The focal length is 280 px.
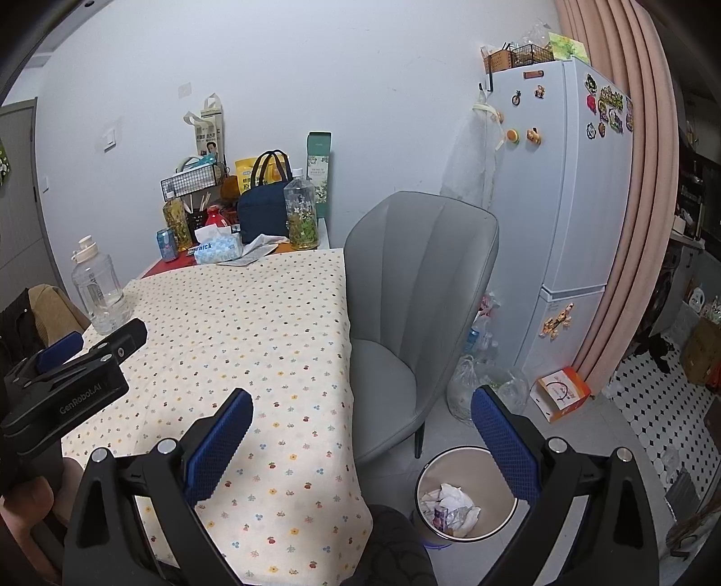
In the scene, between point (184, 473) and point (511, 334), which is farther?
point (511, 334)

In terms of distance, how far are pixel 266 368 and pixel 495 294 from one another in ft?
3.69

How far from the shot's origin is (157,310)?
527 mm

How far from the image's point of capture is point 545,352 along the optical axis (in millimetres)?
1005

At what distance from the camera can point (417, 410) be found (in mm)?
650

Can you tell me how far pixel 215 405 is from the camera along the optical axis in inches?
12.71

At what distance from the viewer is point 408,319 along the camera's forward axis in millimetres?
765

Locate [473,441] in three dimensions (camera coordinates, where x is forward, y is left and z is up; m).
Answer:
(0.991, -0.472, -0.548)

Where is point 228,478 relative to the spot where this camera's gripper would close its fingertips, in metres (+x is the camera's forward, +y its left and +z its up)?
(0.108, 0.146, -0.149)

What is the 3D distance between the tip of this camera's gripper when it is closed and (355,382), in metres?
0.64

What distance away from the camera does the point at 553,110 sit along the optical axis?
56.5cm

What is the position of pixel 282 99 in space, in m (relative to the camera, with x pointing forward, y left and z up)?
(0.847, 0.315, 0.844)

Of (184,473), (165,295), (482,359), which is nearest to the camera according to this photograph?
(184,473)

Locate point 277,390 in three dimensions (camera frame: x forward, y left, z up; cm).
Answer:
(34.9, 11.1, -10.9)

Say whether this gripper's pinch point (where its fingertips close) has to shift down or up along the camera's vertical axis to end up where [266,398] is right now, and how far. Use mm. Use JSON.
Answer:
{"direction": "down", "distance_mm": 81}

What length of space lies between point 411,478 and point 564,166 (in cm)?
122.0

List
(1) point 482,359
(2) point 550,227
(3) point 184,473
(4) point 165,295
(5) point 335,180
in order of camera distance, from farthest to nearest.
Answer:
1. (1) point 482,359
2. (5) point 335,180
3. (2) point 550,227
4. (4) point 165,295
5. (3) point 184,473

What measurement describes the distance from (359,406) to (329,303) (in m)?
0.30

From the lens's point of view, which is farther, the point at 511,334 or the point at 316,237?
the point at 511,334

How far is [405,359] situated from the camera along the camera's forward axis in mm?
800

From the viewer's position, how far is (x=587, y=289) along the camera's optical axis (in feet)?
2.84

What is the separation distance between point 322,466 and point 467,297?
0.40 m

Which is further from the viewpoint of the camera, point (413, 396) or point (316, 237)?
point (316, 237)

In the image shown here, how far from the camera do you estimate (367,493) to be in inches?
33.26

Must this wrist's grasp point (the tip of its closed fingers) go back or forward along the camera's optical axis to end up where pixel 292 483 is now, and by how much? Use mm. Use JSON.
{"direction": "forward", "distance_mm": 111}

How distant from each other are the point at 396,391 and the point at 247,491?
20.84 inches

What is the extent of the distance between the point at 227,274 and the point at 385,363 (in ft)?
1.67
